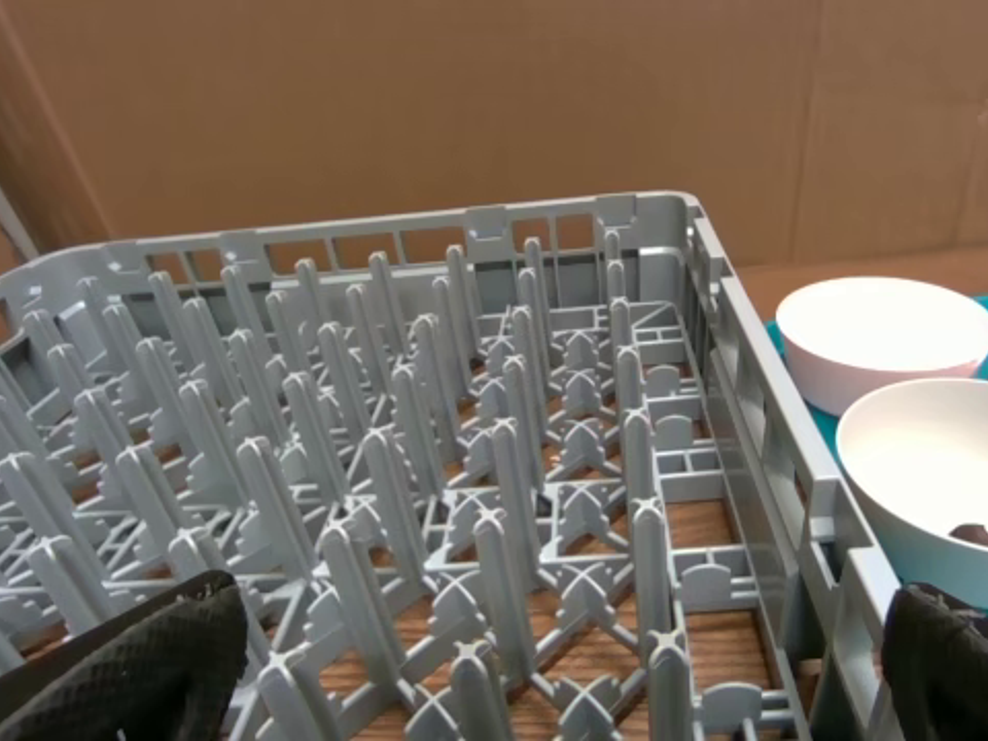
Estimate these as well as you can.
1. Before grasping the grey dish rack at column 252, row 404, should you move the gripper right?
no
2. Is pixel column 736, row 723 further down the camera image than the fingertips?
yes
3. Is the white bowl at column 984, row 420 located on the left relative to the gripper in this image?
no
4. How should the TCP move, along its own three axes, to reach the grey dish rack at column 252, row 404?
left: 19.0 centimeters, down: 12.1 centimeters and forward: 28.1 centimeters
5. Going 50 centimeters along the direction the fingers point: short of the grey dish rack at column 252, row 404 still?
no
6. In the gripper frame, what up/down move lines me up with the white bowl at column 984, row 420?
down: 9.5 centimeters
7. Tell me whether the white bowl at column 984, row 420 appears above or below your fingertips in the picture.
above
